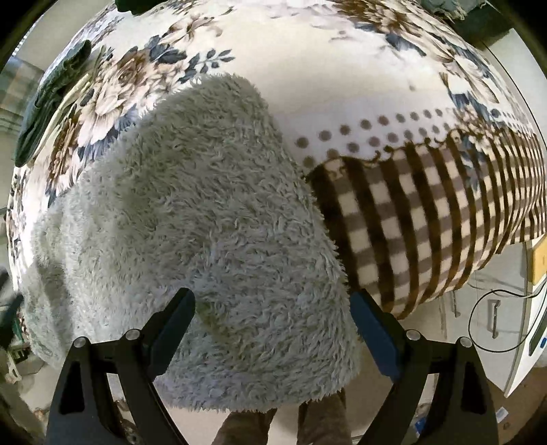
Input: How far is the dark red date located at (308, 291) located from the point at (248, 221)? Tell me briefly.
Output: I'd need a view that shows the dark red date, and this one doesn't.
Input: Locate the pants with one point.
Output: (191, 212)
